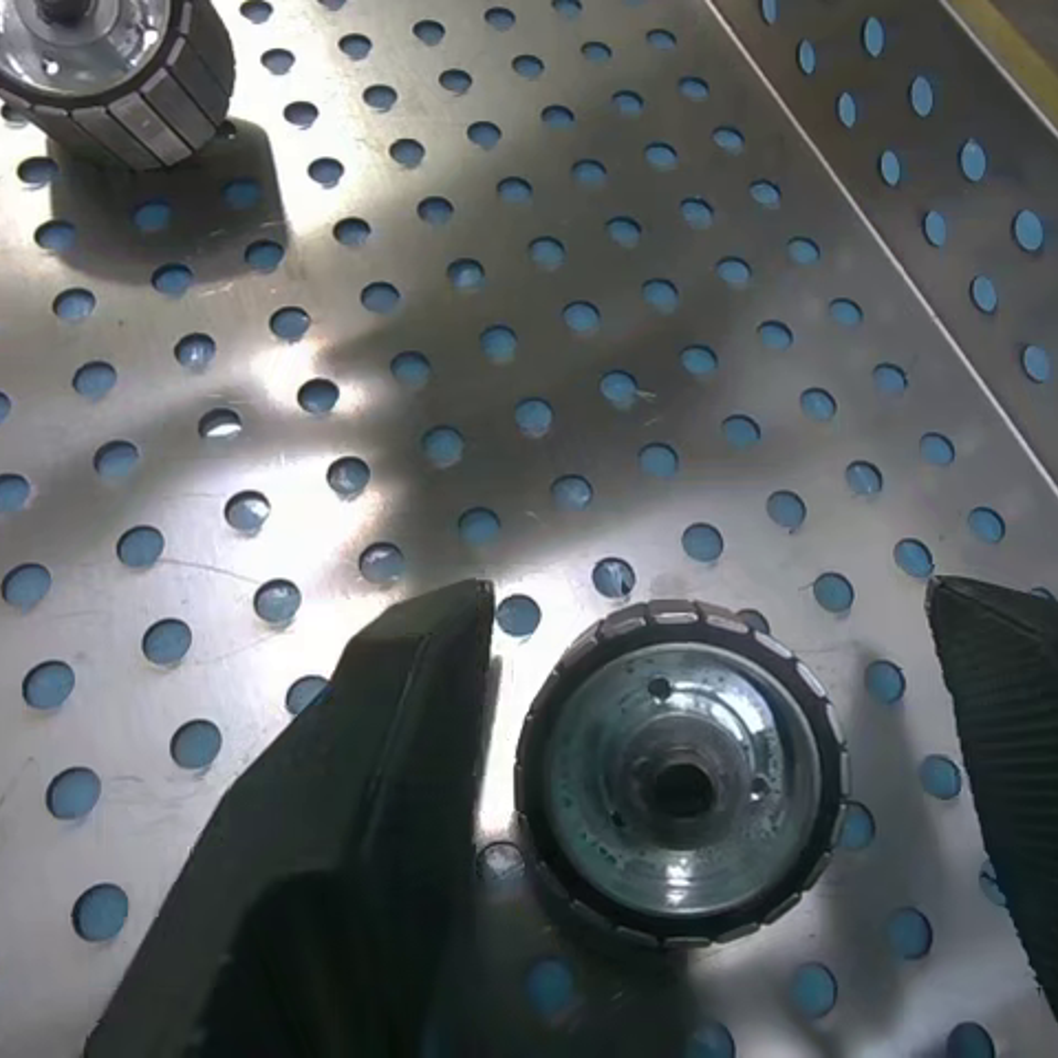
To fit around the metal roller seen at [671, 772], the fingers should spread 36 mm.
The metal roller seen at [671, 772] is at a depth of 93 mm.
